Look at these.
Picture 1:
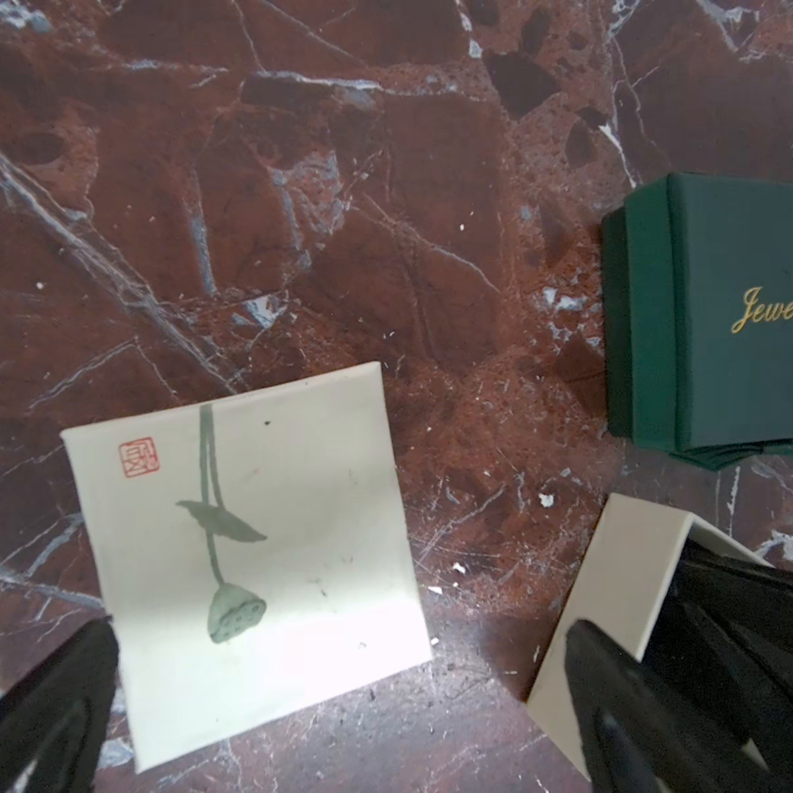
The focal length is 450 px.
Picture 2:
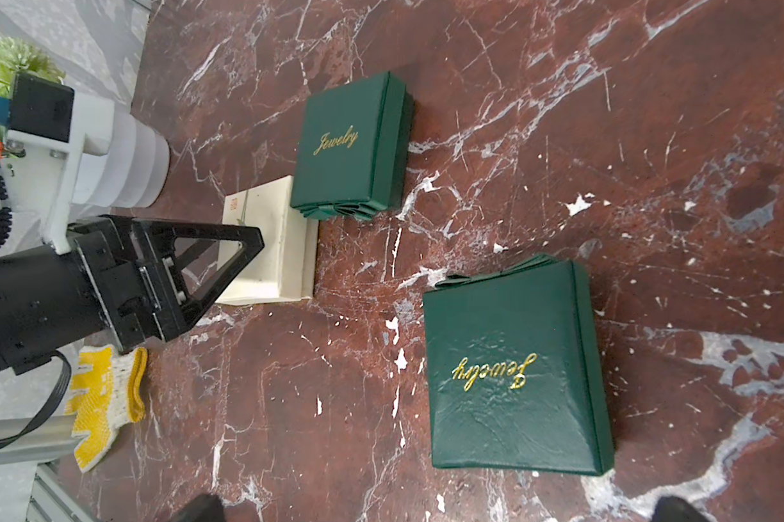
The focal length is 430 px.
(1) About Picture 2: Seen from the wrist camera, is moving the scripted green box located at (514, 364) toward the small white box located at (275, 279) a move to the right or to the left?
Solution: Left.
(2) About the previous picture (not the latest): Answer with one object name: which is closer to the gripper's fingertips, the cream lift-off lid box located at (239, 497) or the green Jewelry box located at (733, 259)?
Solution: The cream lift-off lid box.
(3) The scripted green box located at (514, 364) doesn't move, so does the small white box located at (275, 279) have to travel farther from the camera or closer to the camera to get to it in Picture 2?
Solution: Closer.
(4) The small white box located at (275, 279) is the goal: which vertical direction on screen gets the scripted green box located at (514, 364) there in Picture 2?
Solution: Up.
